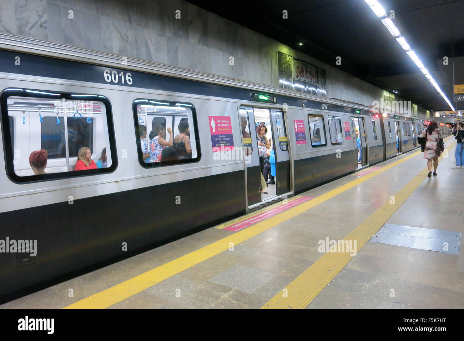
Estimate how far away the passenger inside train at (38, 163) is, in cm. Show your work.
Endpoints: (38, 150), (38, 174)
Actual span ≈ 24.3 cm
Span in pixels = 174 - 150 = 24 px
Focal length ≈ 320 px
Distance from the camera = focal length × actual span / span in pixels = 320 × 24.3 / 24 = 324.0 cm
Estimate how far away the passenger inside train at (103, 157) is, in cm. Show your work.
Endpoints: (104, 147), (105, 167)
Actual span ≈ 23.2 cm
Span in pixels = √((105 - 104)² + (167 - 147)²) = 20 px
Distance from the camera = focal length × actual span / span in pixels = 320 × 23.2 / 20 = 371.2 cm
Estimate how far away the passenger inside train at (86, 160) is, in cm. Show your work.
Endpoints: (86, 146), (86, 170)
Actual span ≈ 25.3 cm
Span in pixels = 170 - 146 = 24 px
Distance from the camera = focal length × actual span / span in pixels = 320 × 25.3 / 24 = 337.3 cm
